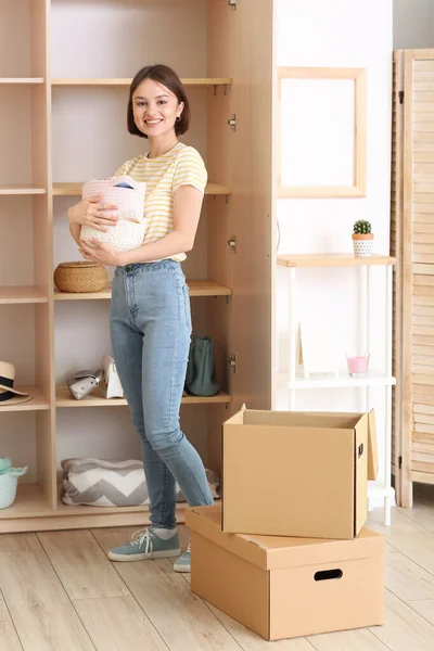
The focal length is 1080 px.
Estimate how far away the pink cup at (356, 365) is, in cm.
393.0
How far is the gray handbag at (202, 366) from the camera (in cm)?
405.5
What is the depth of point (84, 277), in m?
3.834
